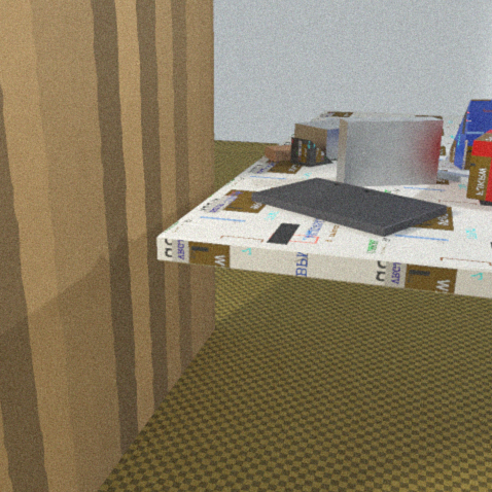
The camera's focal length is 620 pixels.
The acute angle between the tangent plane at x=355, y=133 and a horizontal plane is 90 deg.
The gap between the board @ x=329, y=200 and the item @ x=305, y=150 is 12 cm.
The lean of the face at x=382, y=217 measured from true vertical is 90 deg.
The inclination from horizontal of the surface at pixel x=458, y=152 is 89 deg.
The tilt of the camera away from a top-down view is 71 deg.
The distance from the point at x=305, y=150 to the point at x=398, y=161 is 18 cm.
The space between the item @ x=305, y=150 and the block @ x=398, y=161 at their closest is 10 cm.
